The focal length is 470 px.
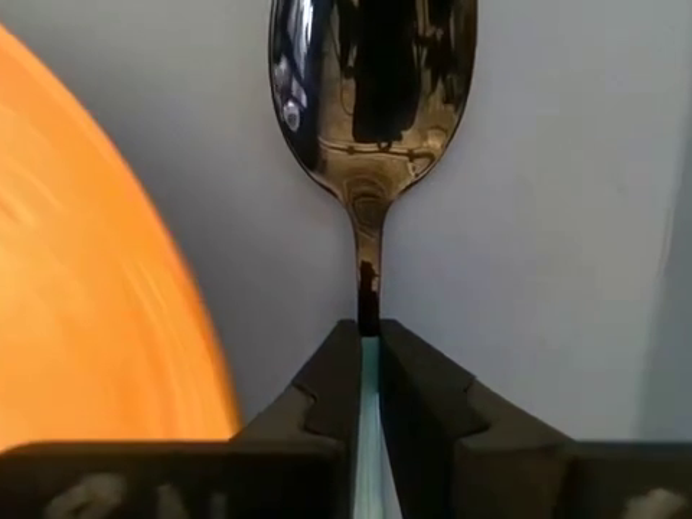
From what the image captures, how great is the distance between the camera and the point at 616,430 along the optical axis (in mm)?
111

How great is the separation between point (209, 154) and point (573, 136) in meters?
0.085

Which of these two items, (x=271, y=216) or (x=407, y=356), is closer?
(x=407, y=356)

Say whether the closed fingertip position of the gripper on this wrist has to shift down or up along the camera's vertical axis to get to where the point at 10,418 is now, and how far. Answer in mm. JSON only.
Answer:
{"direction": "down", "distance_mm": 23}

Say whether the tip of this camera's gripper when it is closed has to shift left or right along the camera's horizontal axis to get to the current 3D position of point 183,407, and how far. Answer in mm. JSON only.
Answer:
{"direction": "left", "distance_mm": 45}

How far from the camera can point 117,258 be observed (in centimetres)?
10.7

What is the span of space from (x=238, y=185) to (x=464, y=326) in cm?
6.5

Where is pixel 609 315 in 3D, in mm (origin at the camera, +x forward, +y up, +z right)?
(109, -13, 60)

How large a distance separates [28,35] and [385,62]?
0.094m

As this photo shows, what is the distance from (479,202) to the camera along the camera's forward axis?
109 millimetres

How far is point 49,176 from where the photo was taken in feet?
0.344

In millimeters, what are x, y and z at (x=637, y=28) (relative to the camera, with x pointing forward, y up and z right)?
(103, 51, 64)

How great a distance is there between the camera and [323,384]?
70mm

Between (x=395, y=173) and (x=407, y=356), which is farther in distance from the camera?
(x=395, y=173)

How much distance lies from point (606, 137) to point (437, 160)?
0.039 m

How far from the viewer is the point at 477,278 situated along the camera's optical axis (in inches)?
4.35

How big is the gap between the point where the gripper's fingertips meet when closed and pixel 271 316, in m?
0.026

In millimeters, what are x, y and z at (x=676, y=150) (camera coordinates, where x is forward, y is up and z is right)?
(104, 24, 73)

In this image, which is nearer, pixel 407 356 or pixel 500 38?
pixel 407 356

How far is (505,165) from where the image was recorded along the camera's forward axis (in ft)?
0.354

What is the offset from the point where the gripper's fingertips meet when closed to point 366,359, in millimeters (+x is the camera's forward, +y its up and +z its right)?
(-6, -4, -2)

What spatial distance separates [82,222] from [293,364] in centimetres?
6.1

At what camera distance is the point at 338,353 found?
0.268ft

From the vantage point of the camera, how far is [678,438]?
108mm

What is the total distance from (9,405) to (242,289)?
0.227 feet
